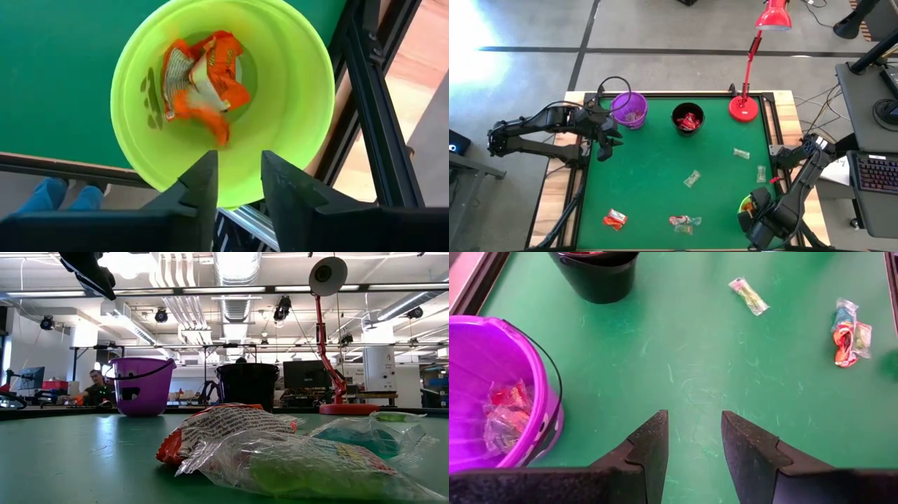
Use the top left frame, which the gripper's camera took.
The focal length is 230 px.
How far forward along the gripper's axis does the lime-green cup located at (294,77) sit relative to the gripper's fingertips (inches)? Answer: ~4 inches
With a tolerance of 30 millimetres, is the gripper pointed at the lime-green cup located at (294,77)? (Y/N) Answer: N
